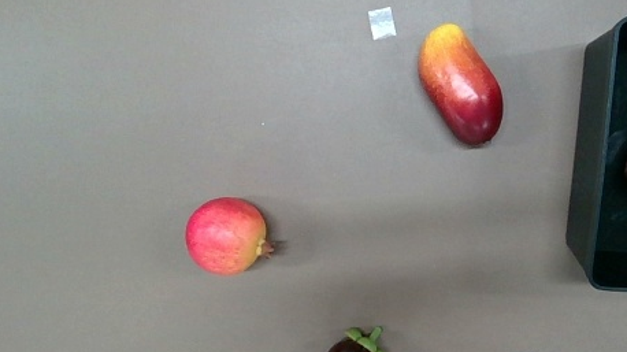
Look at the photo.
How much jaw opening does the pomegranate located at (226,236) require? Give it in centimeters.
7.9cm

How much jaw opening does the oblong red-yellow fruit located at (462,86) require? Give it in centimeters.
6.2cm

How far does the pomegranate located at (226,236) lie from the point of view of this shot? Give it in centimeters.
50.7cm

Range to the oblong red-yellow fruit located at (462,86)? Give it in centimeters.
49.5cm

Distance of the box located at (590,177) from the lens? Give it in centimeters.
48.7cm

